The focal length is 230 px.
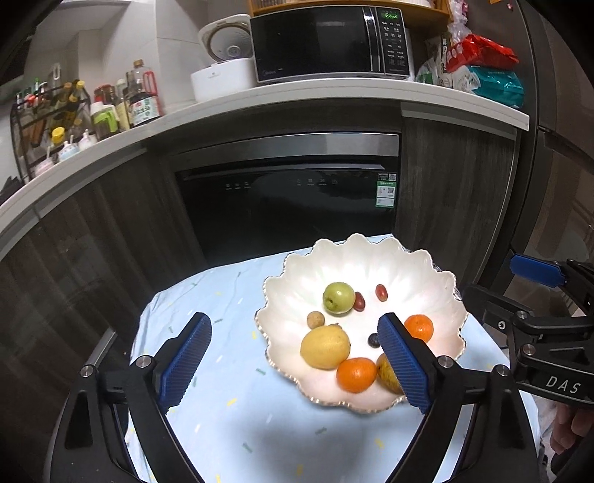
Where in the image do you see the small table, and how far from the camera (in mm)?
(229, 401), 242 mm

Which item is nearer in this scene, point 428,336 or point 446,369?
point 446,369

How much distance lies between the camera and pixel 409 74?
1.389ft

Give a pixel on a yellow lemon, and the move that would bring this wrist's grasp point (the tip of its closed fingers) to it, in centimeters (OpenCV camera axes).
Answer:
[324,346], offset (3.5, 7.2, 11.2)

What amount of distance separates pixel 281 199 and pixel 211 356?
1.290ft

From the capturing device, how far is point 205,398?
244 mm

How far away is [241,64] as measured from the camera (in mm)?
539

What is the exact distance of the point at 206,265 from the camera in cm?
76.8

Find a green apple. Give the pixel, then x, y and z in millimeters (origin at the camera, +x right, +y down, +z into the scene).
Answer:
(338, 297), at (62, 64, 312)

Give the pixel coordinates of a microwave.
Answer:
[326,41]

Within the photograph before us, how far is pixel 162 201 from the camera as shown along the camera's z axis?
0.59m

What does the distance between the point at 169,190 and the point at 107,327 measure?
427 millimetres

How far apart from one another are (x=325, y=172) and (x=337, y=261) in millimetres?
220

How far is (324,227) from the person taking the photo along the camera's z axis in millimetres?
578

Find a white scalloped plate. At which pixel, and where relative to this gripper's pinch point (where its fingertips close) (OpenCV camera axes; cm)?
[419,267], offset (20.1, -1.0, 19.7)

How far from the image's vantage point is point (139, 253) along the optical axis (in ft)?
1.69

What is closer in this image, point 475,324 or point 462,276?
point 475,324

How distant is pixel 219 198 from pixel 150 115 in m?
0.37

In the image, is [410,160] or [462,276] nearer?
[410,160]

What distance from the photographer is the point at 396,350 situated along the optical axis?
87 mm

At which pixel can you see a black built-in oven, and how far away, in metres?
[290, 200], 0.550 metres

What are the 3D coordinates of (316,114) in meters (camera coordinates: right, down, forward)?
(0.045, -0.283, 0.408)

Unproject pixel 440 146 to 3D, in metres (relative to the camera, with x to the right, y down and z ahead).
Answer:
(0.315, -0.226, 0.378)
